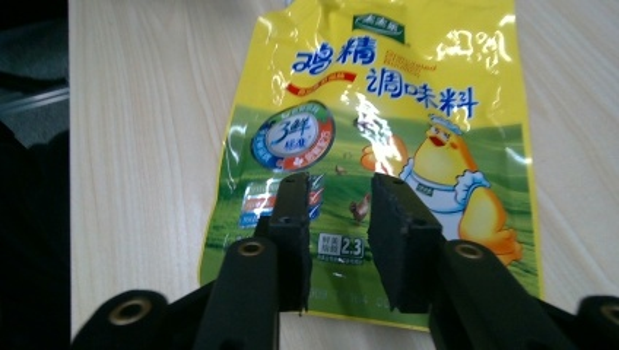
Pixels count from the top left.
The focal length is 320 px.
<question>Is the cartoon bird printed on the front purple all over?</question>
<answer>No, the cartoon bird is yellow and orange, with a pale apron.</answer>
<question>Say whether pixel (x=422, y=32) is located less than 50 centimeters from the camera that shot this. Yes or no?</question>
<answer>Yes.</answer>
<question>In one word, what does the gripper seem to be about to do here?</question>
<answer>Grasping</answer>
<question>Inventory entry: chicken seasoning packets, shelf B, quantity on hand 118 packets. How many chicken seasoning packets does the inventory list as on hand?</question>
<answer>The inventory lists 118 packets on hand.</answer>
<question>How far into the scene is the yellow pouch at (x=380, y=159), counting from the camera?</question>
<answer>~14.2 centimeters.</answer>
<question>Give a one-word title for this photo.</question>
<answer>Seasoning</answer>
